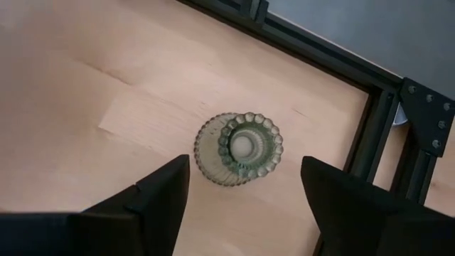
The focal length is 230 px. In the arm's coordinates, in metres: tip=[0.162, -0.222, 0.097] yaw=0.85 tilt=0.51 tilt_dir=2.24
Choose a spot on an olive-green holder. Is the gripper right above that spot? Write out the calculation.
Olive-green holder: at (239, 148)
Going straight down, the gripper lands at: (241, 166)
Error right in the image ≈ -0.001 m
Error up in the image ≈ 0.010 m
Image right, in the arm's axes = (cos(yaw), sin(yaw)) = (cos(0.85), sin(0.85)) = (0.660, 0.751)
Image up, in the arm's axes = (-sin(yaw), cos(yaw)) = (-0.751, 0.660)
Move = error right × image right + error up × image up = -0.001 × (0.660, 0.751) + 0.010 × (-0.751, 0.660) = (-0.008, 0.006) m
New position = tip + move = (0.162, -0.222) + (-0.008, 0.006) = (0.154, -0.216) m
Length of the move = √((-0.008)² + 0.006²) = 0.010 m
Lined up (within 0.02 m)? 0.010 < 0.02, so yes
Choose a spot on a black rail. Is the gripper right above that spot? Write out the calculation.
Black rail: at (370, 142)
Going straight down, the gripper lands at: (241, 166)
Error right in the image ≈ 0.140 m
Error up in the image ≈ 0.021 m
Image right, in the arm's axes = (cos(yaw), sin(yaw)) = (cos(0.85), sin(0.85)) = (0.660, 0.751)
Image up, in the arm's axes = (-sin(yaw), cos(yaw)) = (-0.751, 0.660)
Move = error right × image right + error up × image up = 0.140 × (0.660, 0.751) + 0.021 × (-0.751, 0.660) = (0.077, 0.119) m
New position = tip + move = (0.162, -0.222) + (0.077, 0.119) = (0.239, -0.103) m
Length of the move = √(0.077² + 0.119²) = 0.142 m
Lined up (within 0.02 m)? 0.142 ≥ 0.02, so no
